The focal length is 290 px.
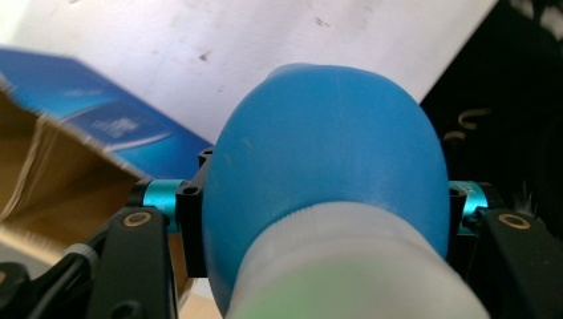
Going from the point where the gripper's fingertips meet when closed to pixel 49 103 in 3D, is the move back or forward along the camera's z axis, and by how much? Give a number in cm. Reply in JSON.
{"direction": "forward", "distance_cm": 10.2}

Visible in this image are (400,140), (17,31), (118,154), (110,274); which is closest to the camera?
(110,274)

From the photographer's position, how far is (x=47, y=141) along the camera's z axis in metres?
0.22

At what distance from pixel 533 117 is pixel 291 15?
14.66 inches

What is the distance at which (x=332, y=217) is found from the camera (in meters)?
0.07

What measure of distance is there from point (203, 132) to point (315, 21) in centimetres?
19.2

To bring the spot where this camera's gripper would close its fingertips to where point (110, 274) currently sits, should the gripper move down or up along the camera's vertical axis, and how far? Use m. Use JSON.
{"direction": "down", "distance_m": 0.017}

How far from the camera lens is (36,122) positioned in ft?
1.11

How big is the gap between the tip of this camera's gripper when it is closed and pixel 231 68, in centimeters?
27.4

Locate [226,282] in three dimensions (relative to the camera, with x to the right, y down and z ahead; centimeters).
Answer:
(-1.6, 3.5, 8.2)

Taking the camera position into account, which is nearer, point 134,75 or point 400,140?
point 400,140

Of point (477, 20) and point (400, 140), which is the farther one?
point (477, 20)

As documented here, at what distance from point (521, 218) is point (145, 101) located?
375mm

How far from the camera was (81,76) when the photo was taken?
0.991 feet

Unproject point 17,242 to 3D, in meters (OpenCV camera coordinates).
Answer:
(-0.195, 0.061, 0.212)

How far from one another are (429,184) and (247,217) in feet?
0.17

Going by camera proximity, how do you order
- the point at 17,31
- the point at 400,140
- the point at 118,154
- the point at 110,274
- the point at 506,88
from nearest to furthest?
the point at 110,274 → the point at 400,140 → the point at 118,154 → the point at 17,31 → the point at 506,88

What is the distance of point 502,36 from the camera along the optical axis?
0.42 meters

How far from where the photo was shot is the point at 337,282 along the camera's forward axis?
51 mm

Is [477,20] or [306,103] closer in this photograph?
[306,103]

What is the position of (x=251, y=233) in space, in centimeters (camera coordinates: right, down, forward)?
(-0.8, 1.9, 7.6)

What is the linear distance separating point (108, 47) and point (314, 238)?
38.1 centimetres

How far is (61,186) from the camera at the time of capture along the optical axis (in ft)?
0.90

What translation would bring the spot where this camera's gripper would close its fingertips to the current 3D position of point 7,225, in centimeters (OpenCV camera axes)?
(-21.8, 4.2, 10.4)

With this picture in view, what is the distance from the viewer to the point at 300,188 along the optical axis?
0.07 m

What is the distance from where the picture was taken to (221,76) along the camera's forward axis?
1.156ft

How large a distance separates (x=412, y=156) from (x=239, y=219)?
0.05 meters
